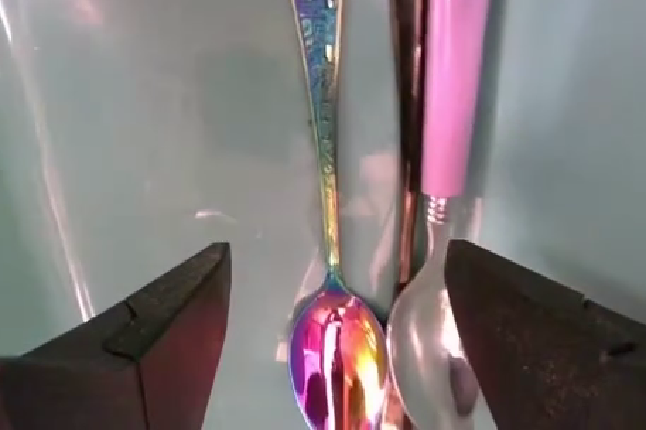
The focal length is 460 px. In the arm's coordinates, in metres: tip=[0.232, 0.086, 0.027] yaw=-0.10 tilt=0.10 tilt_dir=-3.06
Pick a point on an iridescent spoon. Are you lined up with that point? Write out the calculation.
Iridescent spoon: pixel (330, 260)
Going straight down, the gripper lands at: (342, 197)
Error right in the picture ~ -0.004 m
Error up in the picture ~ -0.023 m
Picture right, in the arm's axes = (cos(yaw), sin(yaw)) = (cos(-0.10), sin(-0.10)) = (0.995, -0.100)
Picture up, in the arm's axes = (-sin(yaw), cos(yaw)) = (0.100, 0.995)
Move = error right * picture right + error up * picture up = -0.004 * (0.995, -0.100) + (-0.023) * (0.100, 0.995) = (-0.006, -0.022) m
New position = tip + move = (0.232, 0.086) + (-0.006, -0.022) = (0.226, 0.064) m
Distance to move = sqrt((-0.006)**2 + (-0.022)**2) = 0.023 m
Lined up (within 0.02 m)? 0.023 >= 0.02, so no
